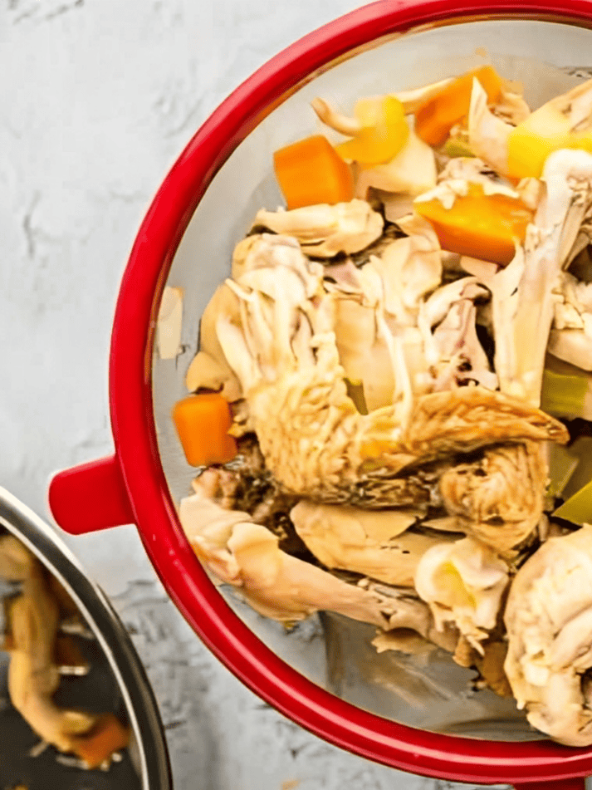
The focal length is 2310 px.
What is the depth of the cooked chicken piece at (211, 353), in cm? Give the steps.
Opposite edges: (224, 283), (227, 400)
Real size: about 3.0 cm
Apparent size = sqrt((227 - 224)^2 + (400 - 283)^2) = 117 px
Depth = focal length * real size / apparent size = 2310 * 3.0 / 117 = 59.2 cm
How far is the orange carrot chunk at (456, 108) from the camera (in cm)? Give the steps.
Opposite edges: (417, 134), (497, 74)
Real size: about 2.6 cm
Apparent size = sqrt((497 - 417)^2 + (134 - 74)^2) = 100 px
Depth = focal length * real size / apparent size = 2310 * 2.6 / 100 = 60.1 cm
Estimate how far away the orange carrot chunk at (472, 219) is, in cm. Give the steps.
Opposite edges: (417, 202), (518, 241)
Real size: about 2.7 cm
Apparent size = sqrt((518 - 417)^2 + (241 - 202)^2) = 108 px
Depth = focal length * real size / apparent size = 2310 * 2.7 / 108 = 57.8 cm
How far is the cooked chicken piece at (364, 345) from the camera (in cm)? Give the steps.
Opposite edges: (341, 293), (382, 407)
Real size: about 3.0 cm
Apparent size = sqrt((382 - 341)^2 + (407 - 293)^2) = 121 px
Depth = focal length * real size / apparent size = 2310 * 3.0 / 121 = 57.3 cm
